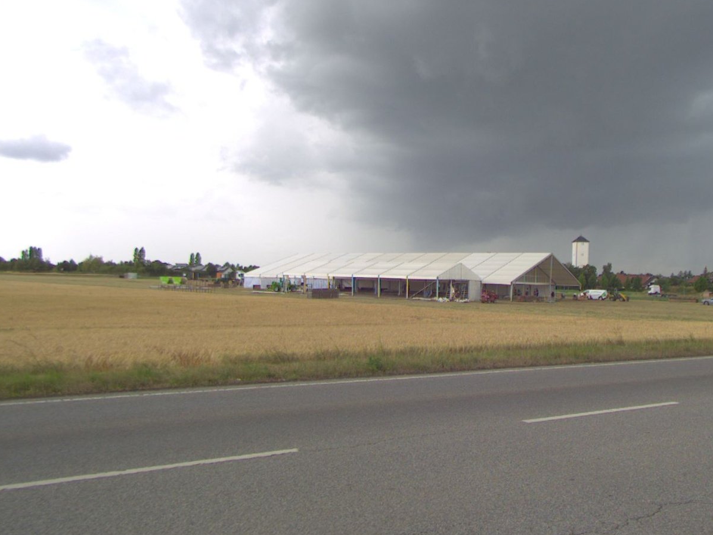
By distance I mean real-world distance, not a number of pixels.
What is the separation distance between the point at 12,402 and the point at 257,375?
351 cm

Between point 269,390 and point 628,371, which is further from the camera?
point 628,371

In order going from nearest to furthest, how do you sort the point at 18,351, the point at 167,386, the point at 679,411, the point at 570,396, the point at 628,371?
the point at 679,411, the point at 570,396, the point at 167,386, the point at 628,371, the point at 18,351

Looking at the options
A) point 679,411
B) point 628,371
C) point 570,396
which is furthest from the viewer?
point 628,371

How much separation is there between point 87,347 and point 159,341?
184cm

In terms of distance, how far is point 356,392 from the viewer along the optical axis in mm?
8515

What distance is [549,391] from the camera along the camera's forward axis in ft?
28.4

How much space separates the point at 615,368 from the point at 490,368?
2547 millimetres

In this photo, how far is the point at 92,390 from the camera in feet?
28.0

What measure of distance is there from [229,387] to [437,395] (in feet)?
10.1

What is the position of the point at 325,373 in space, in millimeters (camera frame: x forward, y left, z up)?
(10432, 526, -1798)

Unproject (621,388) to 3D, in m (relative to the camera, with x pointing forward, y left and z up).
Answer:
(9.06, -4.25, -1.86)

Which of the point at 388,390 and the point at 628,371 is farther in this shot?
the point at 628,371

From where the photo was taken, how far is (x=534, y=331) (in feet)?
62.3

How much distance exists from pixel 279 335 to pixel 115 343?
169 inches

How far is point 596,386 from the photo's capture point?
926cm

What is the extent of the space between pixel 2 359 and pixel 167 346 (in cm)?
350

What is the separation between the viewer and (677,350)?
49.5 feet

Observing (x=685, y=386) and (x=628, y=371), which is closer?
(x=685, y=386)

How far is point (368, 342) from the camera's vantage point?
1553 cm

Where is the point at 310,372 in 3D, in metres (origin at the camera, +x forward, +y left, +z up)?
(10.36, 0.78, -1.78)

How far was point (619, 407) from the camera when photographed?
24.5 ft

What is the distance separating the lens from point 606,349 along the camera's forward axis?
14142mm
